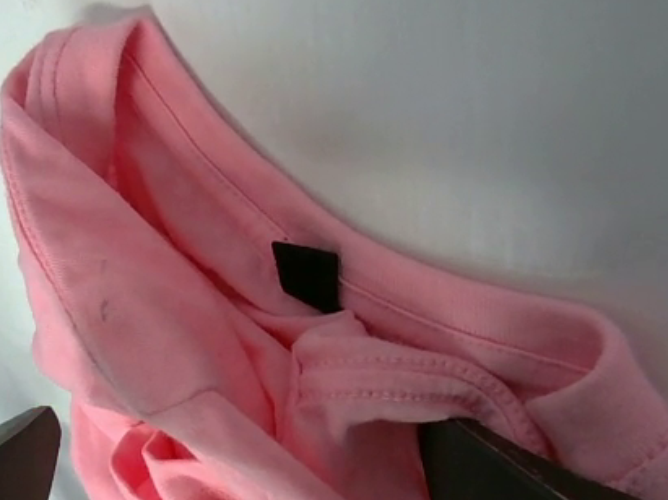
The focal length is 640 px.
How much lateral travel brings the tool tip in line with the small black tag at pixel x=306, y=270? Tell me briefly. Approximately 1.6 centimeters right.
From the fingertips, how far forward (along the gripper axis) is the small black tag at pixel x=306, y=270? Tell me briefly. Roughly 2.4 centimeters ahead of the tips.
